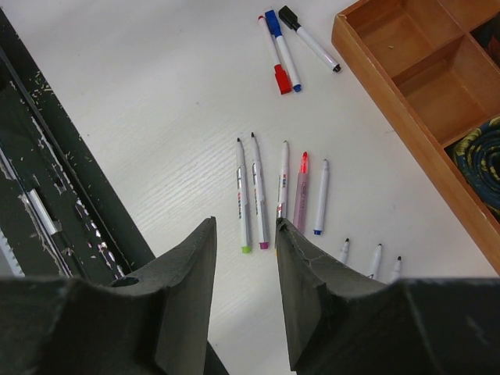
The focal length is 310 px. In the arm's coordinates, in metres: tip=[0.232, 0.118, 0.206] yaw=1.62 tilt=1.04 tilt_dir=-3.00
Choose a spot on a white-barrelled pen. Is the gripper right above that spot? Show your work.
White-barrelled pen: at (377, 255)
Going straight down, the gripper lands at: (276, 228)
Error right in the picture ~ 0.106 m
Error up in the picture ~ -0.028 m
Picture right, in the arm's axes = (cos(yaw), sin(yaw)) = (cos(1.62), sin(1.62)) = (-0.049, 0.999)
Picture up, in the arm's axes = (-sin(yaw), cos(yaw)) = (-0.999, -0.049)
Move = error right * picture right + error up * picture up = 0.106 * (-0.049, 0.999) + (-0.028) * (-0.999, -0.049) = (0.023, 0.107) m
Goal = tip + move = (0.232, 0.118) + (0.023, 0.107) = (0.255, 0.225) m
Distance to move = sqrt(0.023**2 + 0.107**2) = 0.109 m
Lined up (within 0.02 m)? 0.109 >= 0.02, so no
